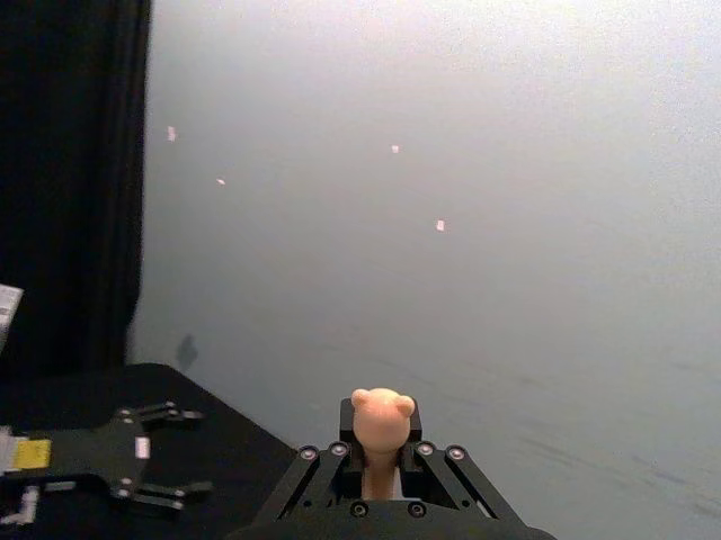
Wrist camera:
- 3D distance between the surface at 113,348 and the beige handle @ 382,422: 96.1 cm
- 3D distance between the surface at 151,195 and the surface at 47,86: 25.2 cm
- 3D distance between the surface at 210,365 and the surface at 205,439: 17.7 cm
